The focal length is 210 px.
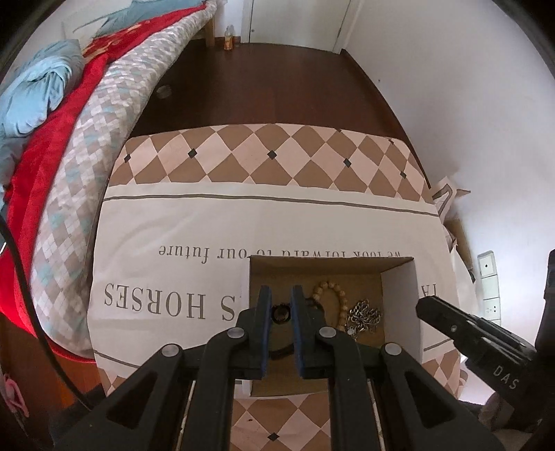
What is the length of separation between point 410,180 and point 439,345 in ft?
0.96

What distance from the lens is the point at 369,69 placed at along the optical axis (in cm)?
114.7

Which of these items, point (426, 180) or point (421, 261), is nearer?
point (421, 261)

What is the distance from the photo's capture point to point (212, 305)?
0.22 metres

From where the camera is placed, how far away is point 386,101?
3.492ft

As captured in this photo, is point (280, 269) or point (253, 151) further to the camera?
point (253, 151)

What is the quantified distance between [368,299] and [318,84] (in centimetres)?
143.7

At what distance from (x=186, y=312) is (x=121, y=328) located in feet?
0.32

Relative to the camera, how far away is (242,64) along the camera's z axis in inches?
45.15

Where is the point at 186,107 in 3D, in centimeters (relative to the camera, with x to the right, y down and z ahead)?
(-50.6, -69.6, 92.3)

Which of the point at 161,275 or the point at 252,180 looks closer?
the point at 161,275

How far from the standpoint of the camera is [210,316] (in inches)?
8.52

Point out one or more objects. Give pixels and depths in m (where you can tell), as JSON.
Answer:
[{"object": "box", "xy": [398, 295], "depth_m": 0.215}, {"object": "ring", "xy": [281, 312]}]

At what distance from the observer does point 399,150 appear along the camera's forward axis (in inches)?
14.05

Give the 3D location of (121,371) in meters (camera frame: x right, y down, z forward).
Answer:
(-0.197, 0.169, 0.169)

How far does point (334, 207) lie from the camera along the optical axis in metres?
0.28

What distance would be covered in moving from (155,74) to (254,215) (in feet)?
1.92

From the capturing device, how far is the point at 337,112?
3.477 feet
